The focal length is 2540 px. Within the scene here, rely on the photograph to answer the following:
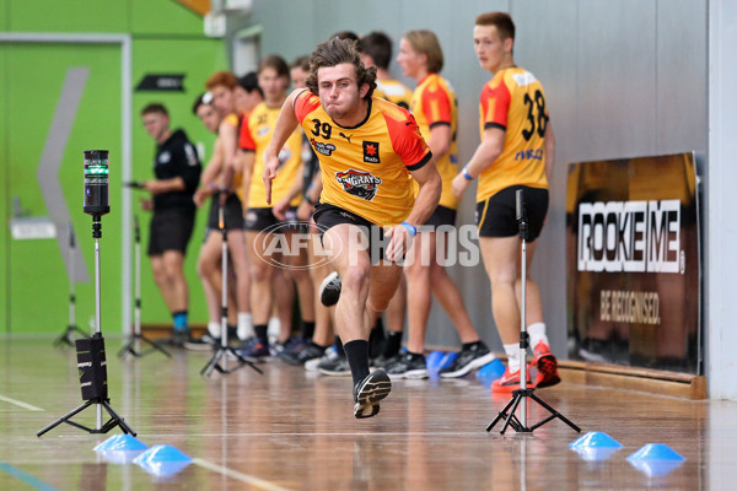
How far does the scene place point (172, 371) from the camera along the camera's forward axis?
1877 centimetres

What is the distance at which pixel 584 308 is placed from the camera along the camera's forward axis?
53.9ft

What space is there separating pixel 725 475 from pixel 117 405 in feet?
17.9

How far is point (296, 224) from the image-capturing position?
65.3 ft

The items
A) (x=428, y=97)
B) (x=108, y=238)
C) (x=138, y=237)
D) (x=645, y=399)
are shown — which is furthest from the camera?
(x=108, y=238)

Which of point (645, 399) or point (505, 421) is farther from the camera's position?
point (645, 399)

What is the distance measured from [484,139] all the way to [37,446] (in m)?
5.01

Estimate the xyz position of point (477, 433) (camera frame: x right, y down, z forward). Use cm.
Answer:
(47, 82, 1106)

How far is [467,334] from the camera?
56.5ft

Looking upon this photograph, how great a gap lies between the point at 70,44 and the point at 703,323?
54.6 ft

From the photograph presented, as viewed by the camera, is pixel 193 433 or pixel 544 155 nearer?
pixel 193 433

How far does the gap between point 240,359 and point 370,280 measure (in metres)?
5.30

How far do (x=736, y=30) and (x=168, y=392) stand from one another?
4093mm

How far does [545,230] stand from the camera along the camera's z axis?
17.6 m

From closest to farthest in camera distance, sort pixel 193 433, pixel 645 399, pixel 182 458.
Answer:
pixel 182 458 < pixel 193 433 < pixel 645 399

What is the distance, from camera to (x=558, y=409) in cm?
1308

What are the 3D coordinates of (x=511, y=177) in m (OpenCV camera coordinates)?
(0.83, -0.40, 14.77)

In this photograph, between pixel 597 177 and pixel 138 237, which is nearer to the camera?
pixel 597 177

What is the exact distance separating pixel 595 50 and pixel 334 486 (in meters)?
8.41

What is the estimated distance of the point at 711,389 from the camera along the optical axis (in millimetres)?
13930

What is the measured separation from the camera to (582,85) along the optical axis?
655 inches

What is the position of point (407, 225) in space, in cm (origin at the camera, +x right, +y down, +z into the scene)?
(17, -9, 1139)

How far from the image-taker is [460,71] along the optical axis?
20.0m
